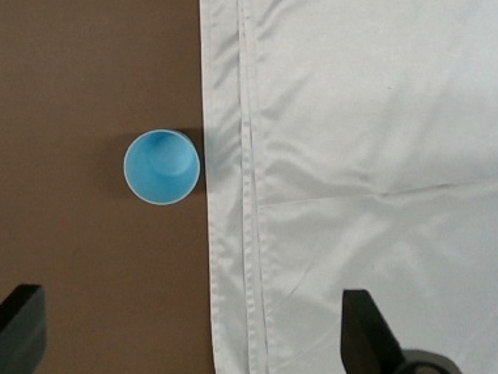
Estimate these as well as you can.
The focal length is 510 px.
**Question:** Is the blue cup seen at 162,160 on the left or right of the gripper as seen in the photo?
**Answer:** Should be left.

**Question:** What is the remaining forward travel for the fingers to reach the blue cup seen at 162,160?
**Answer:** 42.8 cm forward.

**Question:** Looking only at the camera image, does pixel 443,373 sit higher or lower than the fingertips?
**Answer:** In the camera image, pixel 443,373 appears lower than the fingertips.

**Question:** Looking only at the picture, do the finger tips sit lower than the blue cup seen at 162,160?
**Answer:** Yes.

